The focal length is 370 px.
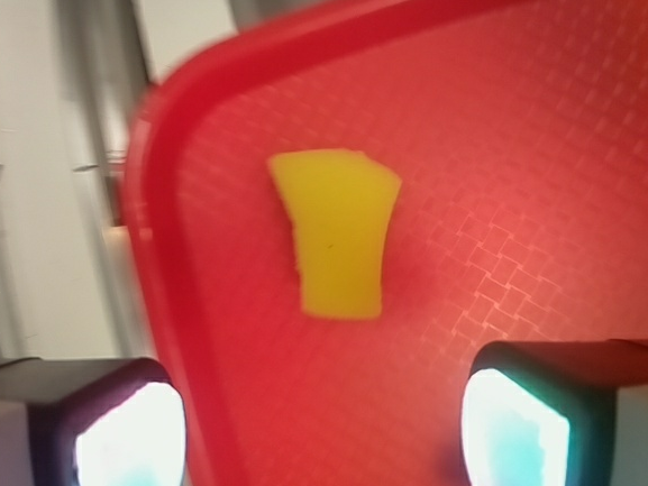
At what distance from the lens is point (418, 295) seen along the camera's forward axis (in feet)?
0.539

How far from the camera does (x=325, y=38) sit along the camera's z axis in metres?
0.166

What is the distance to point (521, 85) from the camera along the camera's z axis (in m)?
0.162

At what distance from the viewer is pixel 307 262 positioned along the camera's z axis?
16.7 centimetres

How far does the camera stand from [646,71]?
0.518 ft

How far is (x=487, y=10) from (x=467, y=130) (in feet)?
0.188

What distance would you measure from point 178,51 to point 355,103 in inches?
3.75

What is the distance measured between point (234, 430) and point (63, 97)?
19.4cm

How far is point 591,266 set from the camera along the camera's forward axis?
158 millimetres

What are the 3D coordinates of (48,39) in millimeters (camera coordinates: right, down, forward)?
(-153, -114, 186)

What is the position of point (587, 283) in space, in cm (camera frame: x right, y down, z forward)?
(11.4, 1.7, 15.8)

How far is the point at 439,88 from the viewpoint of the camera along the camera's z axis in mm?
165

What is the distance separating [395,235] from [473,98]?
2.73 inches

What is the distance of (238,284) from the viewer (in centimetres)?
17.2

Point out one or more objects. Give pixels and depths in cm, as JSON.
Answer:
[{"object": "yellow sponge", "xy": [336, 235], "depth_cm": 16.6}]
